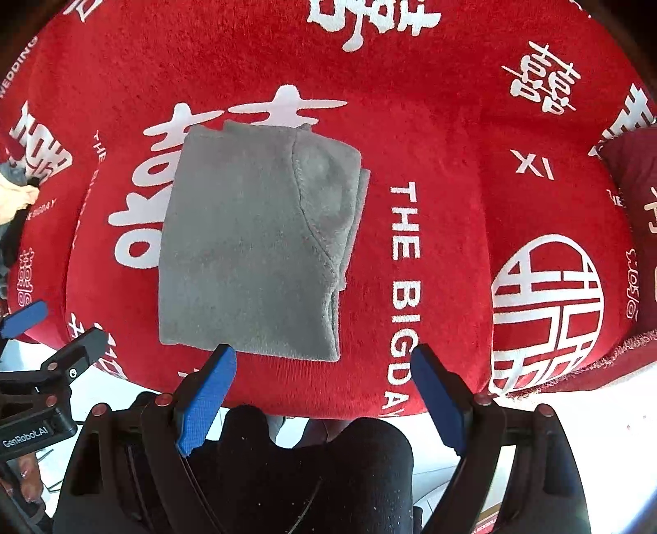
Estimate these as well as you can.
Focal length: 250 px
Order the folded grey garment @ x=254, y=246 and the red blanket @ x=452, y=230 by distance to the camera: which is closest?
the folded grey garment

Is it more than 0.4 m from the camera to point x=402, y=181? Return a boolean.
false

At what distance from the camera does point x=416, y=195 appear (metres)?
0.290 m

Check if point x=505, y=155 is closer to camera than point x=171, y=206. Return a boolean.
false

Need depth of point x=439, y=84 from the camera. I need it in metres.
0.287 m

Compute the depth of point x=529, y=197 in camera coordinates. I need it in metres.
0.290 m

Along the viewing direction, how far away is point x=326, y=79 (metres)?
0.306 m

